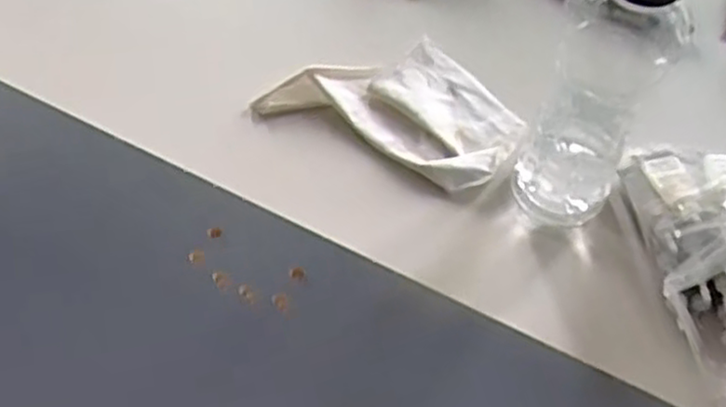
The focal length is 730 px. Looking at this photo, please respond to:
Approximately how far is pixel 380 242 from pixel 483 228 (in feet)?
0.264

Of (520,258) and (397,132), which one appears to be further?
(397,132)

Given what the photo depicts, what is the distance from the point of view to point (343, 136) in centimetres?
58.3

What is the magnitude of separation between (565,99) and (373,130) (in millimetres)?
165

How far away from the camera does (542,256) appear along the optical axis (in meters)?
0.528

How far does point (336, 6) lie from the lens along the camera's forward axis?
0.692 m

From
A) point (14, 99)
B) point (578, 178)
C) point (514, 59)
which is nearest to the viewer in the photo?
point (578, 178)

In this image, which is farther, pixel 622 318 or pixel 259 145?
pixel 259 145

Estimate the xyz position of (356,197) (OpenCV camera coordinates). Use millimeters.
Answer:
(-5, -5, 546)

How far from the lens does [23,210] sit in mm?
553

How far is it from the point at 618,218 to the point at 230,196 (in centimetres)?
28.8

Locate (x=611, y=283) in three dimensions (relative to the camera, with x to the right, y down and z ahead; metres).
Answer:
(0.176, 0.057, 0.519)

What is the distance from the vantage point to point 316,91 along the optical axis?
598 millimetres

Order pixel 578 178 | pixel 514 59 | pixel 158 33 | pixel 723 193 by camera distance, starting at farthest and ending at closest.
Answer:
pixel 158 33 → pixel 514 59 → pixel 578 178 → pixel 723 193

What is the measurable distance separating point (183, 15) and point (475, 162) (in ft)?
1.298

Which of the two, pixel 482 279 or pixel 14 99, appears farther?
pixel 14 99

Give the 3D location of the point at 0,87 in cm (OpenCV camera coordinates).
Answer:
(-28.9, -9.2, 58.5)

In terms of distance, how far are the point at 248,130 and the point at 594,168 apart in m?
0.269

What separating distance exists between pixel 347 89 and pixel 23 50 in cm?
57.9

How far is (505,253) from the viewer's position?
1.729 ft

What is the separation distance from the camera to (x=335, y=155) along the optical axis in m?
0.572

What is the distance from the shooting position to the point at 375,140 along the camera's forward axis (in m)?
0.576

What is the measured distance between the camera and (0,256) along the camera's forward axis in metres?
0.538
